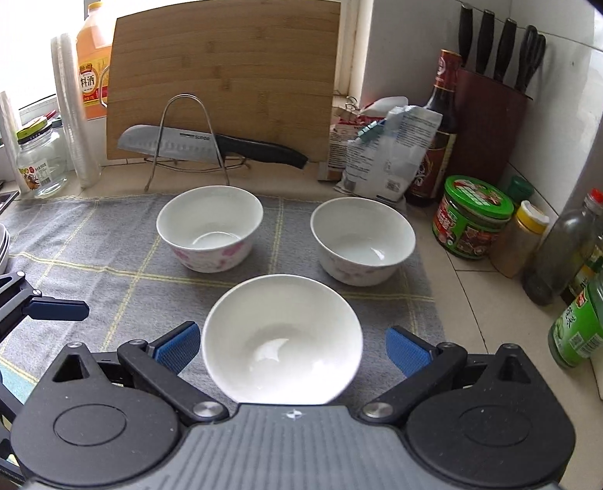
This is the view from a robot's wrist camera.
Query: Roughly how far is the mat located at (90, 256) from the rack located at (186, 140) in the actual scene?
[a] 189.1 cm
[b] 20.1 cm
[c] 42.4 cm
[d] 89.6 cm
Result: [b]
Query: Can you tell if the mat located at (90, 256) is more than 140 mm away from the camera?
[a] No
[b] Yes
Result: [b]
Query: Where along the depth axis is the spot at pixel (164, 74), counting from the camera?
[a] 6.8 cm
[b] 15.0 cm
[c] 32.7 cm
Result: [c]
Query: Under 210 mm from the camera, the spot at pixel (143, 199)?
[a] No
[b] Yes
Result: [a]
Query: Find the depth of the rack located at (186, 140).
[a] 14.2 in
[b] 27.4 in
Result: [a]
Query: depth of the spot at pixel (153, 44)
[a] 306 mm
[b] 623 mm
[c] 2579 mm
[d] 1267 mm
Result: [a]
